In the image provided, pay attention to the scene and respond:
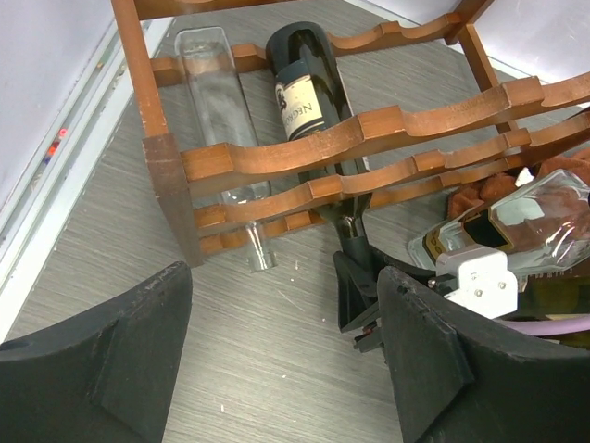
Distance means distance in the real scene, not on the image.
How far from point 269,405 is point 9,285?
29.3cm

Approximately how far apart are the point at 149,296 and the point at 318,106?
334mm

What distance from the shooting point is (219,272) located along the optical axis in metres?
0.434

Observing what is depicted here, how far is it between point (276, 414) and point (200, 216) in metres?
0.239

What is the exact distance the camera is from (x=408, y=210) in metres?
0.494

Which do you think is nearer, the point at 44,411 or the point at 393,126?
the point at 44,411

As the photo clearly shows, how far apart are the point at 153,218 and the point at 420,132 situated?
1.001 ft

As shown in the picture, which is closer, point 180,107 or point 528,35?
point 180,107

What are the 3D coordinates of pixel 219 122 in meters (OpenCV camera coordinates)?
(-0.077, -0.102, 0.413)

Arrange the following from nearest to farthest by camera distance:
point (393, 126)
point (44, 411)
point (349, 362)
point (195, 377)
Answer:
point (44, 411)
point (393, 126)
point (195, 377)
point (349, 362)

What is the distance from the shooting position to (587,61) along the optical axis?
55.1cm

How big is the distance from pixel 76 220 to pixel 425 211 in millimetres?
402

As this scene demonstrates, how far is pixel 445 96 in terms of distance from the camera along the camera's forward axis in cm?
54.3

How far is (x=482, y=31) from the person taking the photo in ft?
1.836

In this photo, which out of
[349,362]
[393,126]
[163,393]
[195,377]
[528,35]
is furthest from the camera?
[528,35]

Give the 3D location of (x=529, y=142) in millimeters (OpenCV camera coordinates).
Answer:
(215, -73, 367)

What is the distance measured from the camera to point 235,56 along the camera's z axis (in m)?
0.456

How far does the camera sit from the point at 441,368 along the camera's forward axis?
85mm

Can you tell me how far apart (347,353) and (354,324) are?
0.331 feet

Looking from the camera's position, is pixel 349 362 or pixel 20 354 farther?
pixel 349 362

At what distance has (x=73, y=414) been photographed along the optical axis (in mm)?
69

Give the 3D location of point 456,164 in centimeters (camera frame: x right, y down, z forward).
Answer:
(15.0, -5.3, 37.3)

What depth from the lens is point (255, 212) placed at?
31.9cm
